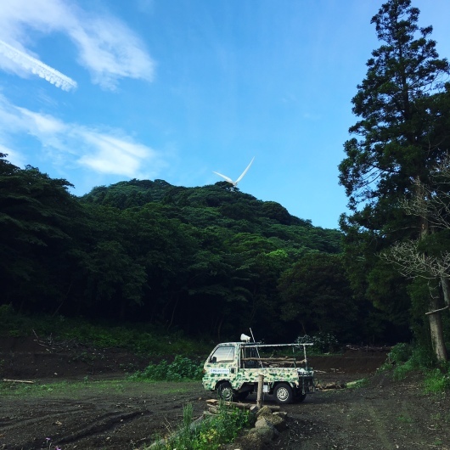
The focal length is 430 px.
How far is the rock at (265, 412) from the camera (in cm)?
898.4
